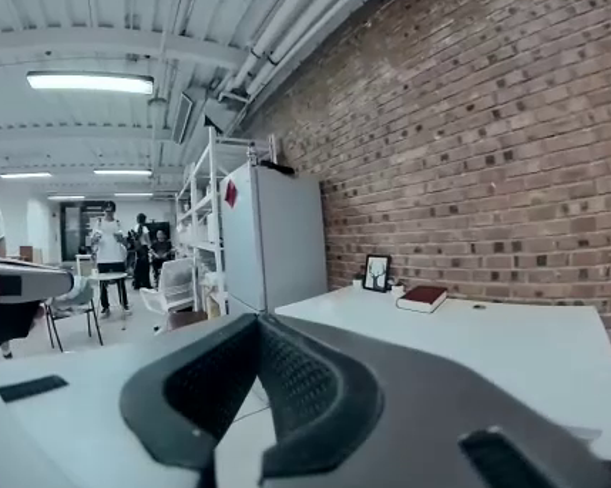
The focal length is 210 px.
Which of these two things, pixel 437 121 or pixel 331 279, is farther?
pixel 331 279

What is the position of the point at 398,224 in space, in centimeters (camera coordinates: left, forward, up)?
(-50.0, 116.3, 9.8)

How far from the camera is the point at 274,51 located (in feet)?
4.308

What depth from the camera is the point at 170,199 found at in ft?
12.868

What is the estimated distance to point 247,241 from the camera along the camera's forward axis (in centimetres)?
121.4

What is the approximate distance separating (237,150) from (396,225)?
4.680ft

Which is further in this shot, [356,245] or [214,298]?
[214,298]

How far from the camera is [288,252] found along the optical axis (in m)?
1.305

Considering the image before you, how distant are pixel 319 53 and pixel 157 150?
11.478 feet

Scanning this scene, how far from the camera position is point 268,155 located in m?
1.935

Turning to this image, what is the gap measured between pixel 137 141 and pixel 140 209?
141.5 centimetres

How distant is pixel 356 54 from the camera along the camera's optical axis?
110.5cm

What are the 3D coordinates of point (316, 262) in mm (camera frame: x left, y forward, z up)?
(-76, 1462, -123)

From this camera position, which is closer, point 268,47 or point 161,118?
point 268,47

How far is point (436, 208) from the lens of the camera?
0.991m

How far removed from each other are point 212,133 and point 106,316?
9.670 ft

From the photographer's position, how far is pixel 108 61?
1.093 m
